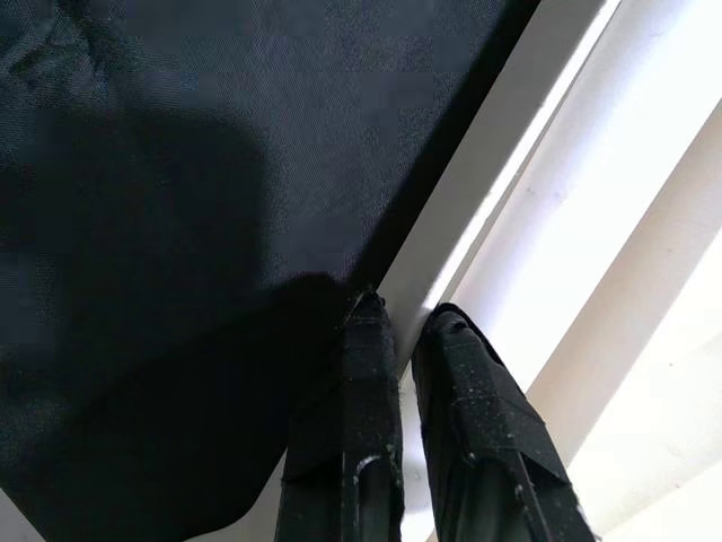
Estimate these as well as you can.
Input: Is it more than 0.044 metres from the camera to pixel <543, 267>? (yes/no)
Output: yes
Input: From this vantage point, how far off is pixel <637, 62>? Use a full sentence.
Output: Judging by eye, pixel <637, 62> is 0.095 metres from the camera.
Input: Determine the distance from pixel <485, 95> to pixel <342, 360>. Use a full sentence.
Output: The distance of pixel <485, 95> from pixel <342, 360> is about 0.088 metres.
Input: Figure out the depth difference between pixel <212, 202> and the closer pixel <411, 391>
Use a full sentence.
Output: Seen from the camera, pixel <212, 202> lies further off than pixel <411, 391> by about 0.030 metres.
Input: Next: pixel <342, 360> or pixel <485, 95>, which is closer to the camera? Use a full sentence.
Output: Checking pixel <342, 360> against pixel <485, 95>, the one with less depth is pixel <342, 360>.
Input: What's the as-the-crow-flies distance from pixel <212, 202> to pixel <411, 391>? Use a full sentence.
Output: Measured point to point, pixel <212, 202> and pixel <411, 391> are 0.063 metres apart.
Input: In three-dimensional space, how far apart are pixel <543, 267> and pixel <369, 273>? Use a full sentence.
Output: A straight line from pixel <543, 267> to pixel <369, 273> would be 0.043 metres long.
